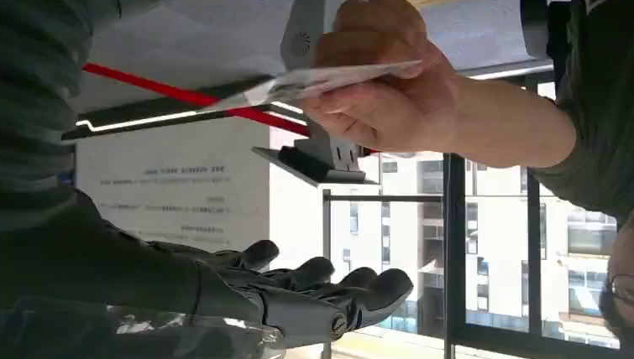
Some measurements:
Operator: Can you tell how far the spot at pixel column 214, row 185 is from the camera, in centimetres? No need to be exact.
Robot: ~342 cm
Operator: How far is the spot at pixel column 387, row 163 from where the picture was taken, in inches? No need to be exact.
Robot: ~152 in
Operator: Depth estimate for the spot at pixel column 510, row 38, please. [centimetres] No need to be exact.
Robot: ~248 cm
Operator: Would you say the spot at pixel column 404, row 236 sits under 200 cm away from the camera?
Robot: nope
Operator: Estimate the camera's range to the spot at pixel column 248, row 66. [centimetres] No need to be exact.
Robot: ~296 cm
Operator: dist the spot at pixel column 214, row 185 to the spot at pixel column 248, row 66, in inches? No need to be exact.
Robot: ~46 in
